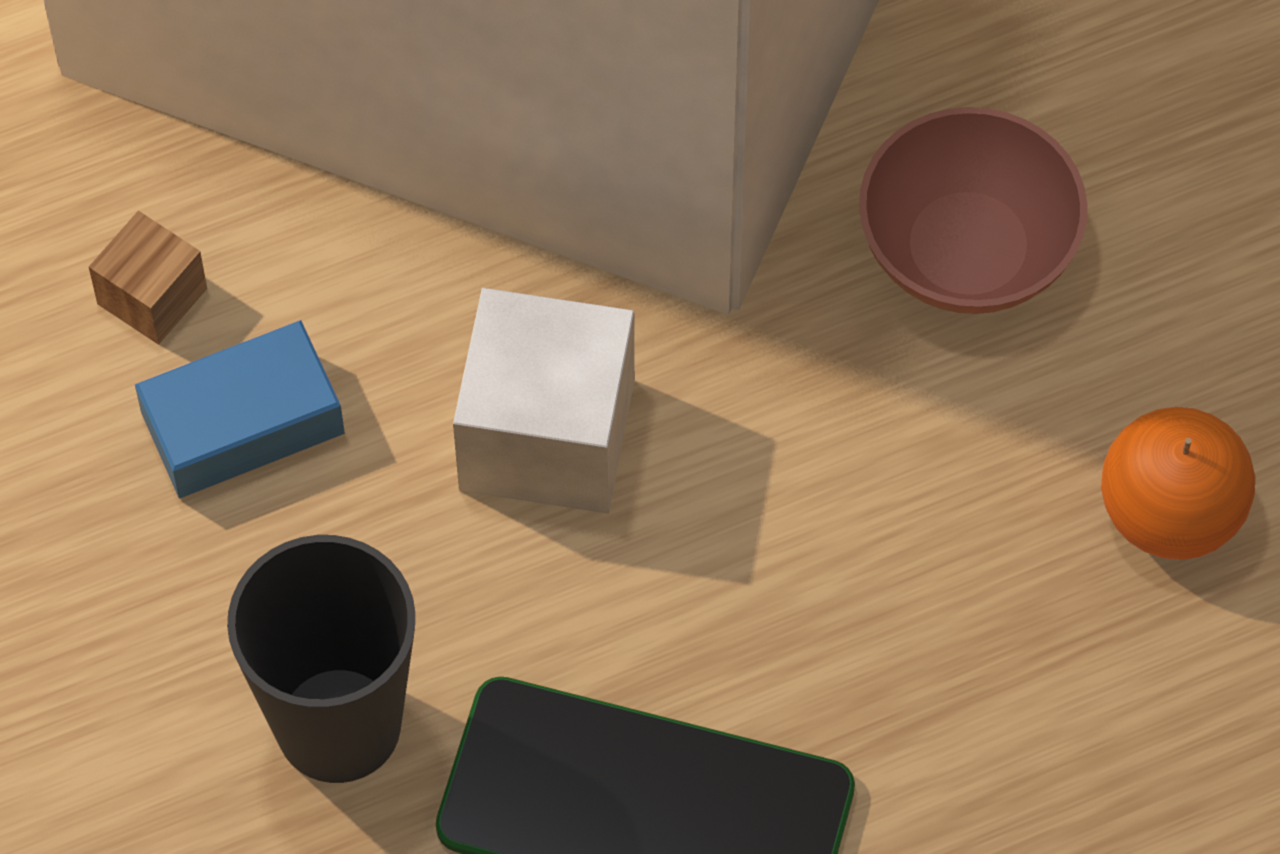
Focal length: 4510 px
### In this picture, how far from the camera is the cup at x=326, y=649? Write numbers in words.
Six feet.

### What's the depth of the phone at x=629, y=783 in this frame? Write numbers in words.
Six feet.

### camera to the bowl at x=972, y=209 distance pls
Write numbers in words.
Six feet.

### Give me the depth of the spot at x=927, y=126. Write numbers in words.
Six feet.

### Give me the range from the camera to the block at x=544, y=400. Write numbers in words.
Six feet.

### Give me the depth of the spot at x=1143, y=776. Write numbers in words.
Six feet.

